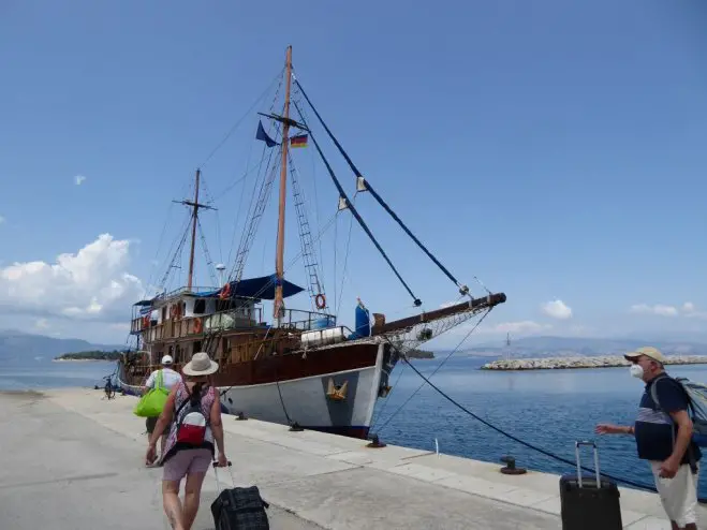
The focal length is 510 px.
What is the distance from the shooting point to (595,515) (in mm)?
3895

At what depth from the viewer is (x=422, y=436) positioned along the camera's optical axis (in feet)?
71.3

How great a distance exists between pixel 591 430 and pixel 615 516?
21969 millimetres

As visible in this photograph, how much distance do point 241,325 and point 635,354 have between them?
20.3 m

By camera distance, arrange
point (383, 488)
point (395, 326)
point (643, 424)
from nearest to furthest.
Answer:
point (643, 424)
point (383, 488)
point (395, 326)

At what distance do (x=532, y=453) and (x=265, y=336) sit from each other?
33.8 ft

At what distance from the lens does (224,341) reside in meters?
20.7

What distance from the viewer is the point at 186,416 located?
4.24 m

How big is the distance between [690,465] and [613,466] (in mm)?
13544

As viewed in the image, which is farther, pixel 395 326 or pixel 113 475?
pixel 395 326

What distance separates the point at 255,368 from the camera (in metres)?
17.9

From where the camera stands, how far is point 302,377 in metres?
16.3

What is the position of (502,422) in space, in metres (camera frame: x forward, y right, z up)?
(27.25, 8.00, -8.43)

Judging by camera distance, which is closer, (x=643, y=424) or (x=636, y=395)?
(x=643, y=424)

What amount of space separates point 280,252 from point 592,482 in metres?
18.9

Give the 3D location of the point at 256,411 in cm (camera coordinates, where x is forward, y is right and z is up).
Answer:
(1820, -346, -525)

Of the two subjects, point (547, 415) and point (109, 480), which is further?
point (547, 415)

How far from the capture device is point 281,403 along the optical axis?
17109mm

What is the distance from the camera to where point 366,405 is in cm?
1544

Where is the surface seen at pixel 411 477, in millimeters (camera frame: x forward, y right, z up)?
(7199, 821, -3019)

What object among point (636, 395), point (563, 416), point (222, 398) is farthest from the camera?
point (636, 395)

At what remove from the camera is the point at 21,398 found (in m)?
24.8

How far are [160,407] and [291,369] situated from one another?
33.0 ft
